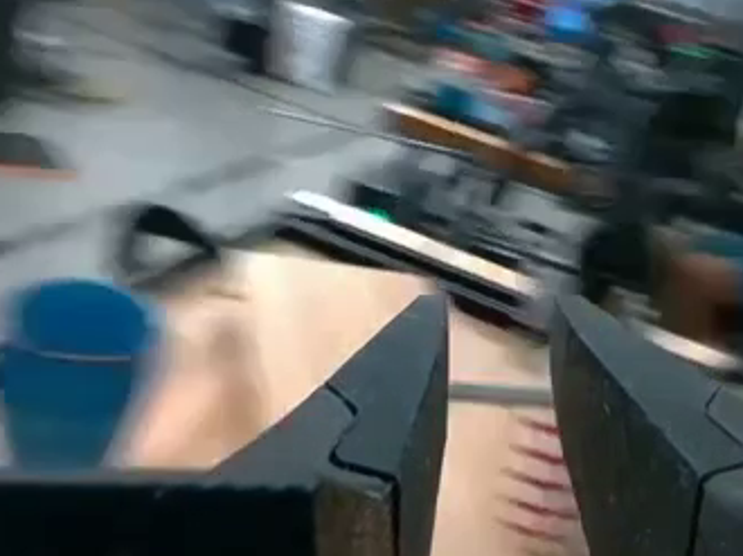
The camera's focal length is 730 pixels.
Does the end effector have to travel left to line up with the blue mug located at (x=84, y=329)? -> Yes
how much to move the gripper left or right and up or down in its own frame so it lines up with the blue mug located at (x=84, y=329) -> Left: 22.1cm, down: 16.1cm
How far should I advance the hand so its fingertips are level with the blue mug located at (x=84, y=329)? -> About 27.8cm
